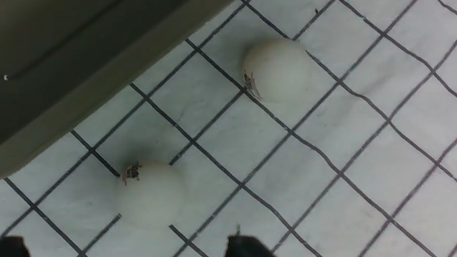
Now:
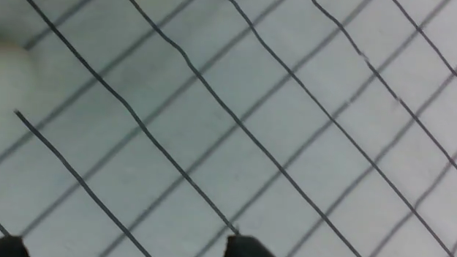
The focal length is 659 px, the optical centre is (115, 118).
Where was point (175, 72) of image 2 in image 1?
[317, 173]
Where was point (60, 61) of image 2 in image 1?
[204, 173]
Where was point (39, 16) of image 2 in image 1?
[179, 132]
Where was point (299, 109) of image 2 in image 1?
[451, 199]
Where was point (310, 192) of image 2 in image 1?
out of view
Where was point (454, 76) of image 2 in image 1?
out of view
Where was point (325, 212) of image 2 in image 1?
out of view
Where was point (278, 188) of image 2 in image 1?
out of view
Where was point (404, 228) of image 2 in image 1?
out of view
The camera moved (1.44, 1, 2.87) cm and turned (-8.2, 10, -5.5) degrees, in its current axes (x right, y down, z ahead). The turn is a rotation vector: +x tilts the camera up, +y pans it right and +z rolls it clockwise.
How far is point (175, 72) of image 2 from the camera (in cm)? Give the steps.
Same point in image 1: (317, 173)
Lens distortion: small
Without the rotation = (317, 173) rotated by (8.2, -10, 5.5) degrees = (194, 91)
Shift in x = 194 - 175 = 19 px
Pixels from centre = 194 - 115 = 79 px
Depth = (focal length * move right - pixels from centre * move ahead) / shift = (659 * 1.44 - 79 * 2.87) / 19 = (948.96 - 226.73) / 19 = 722.23 / 19 = 38.0 cm
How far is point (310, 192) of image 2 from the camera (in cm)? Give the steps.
Same point in image 1: out of view, so can't triangulate
Estimated depth ≈ 39.8 cm
